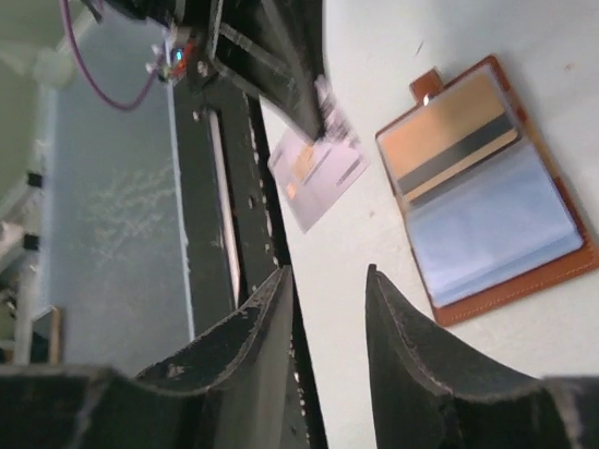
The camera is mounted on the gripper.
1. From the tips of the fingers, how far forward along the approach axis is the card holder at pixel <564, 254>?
Approx. 2.7 in.
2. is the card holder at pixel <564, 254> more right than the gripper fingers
yep
